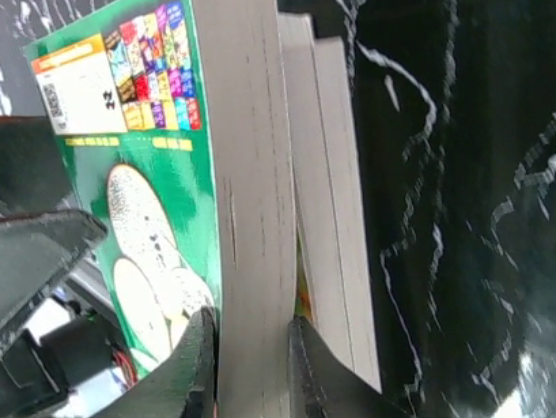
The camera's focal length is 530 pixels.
<question>Depth reading at the point at <377, 78>?</question>
<answer>7.8 inches.</answer>
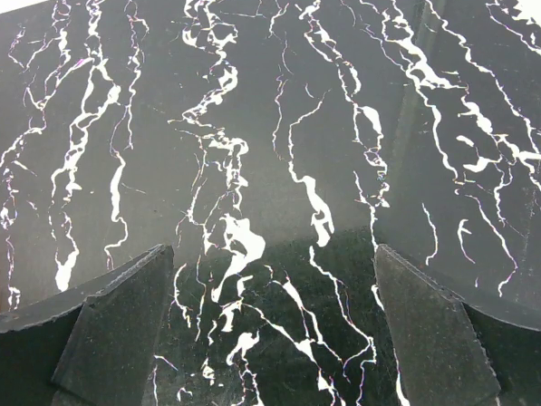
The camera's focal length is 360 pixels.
<question>Depth reading at the point at <313, 109>?</question>
<answer>10.8 inches.</answer>
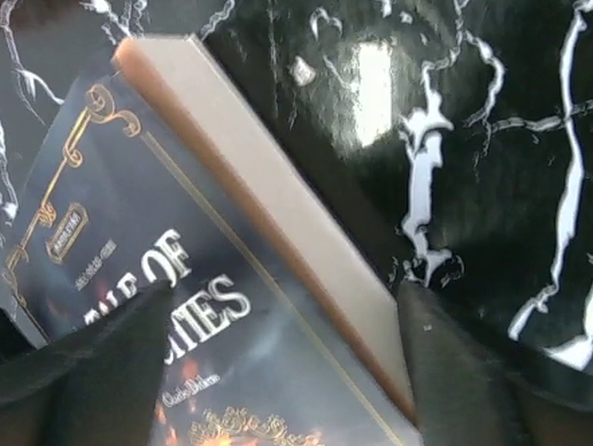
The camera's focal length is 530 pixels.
<question>Depth reading at the point at <179, 315>?</question>
<answer>6.5 inches.</answer>
